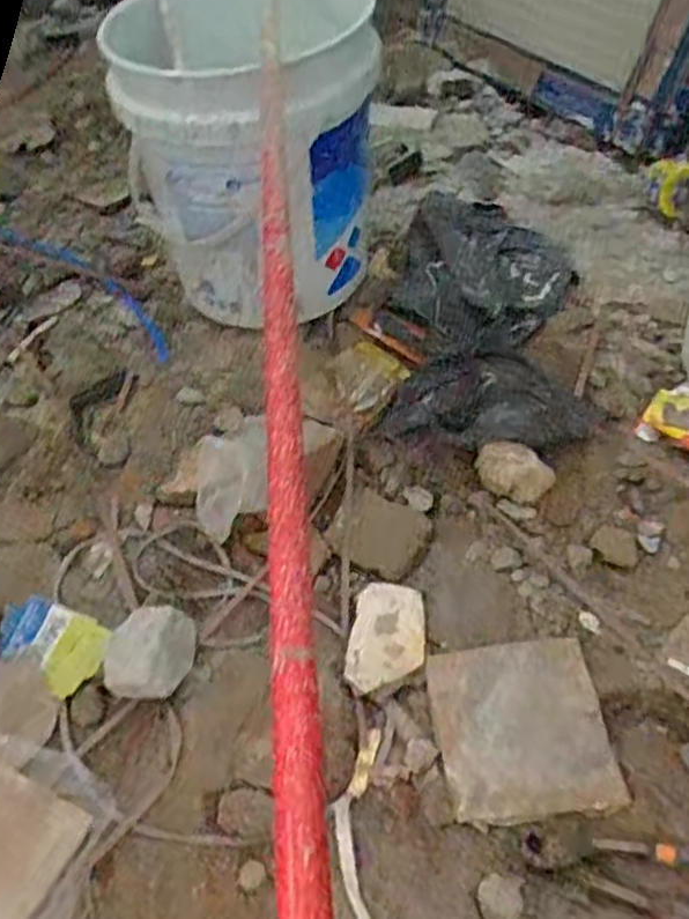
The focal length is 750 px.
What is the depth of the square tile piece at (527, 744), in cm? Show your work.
Edges: (507, 643), (539, 822)
Real size ≈ 15.3 cm
Size in pixels = √((539 − 507)² + (822 − 643)²) = 182 px
Distance from the camera = focal length × real size ÷ size in pixels = 750 × 15.3 ÷ 182 = 63.0 cm
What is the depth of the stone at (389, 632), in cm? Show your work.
Edges: (379, 582), (379, 693)
Real size ≈ 10.2 cm
Size in pixels = 693 − 582 = 111 px
Distance from the camera = focal length × real size ÷ size in pixels = 750 × 10.2 ÷ 111 = 68.9 cm
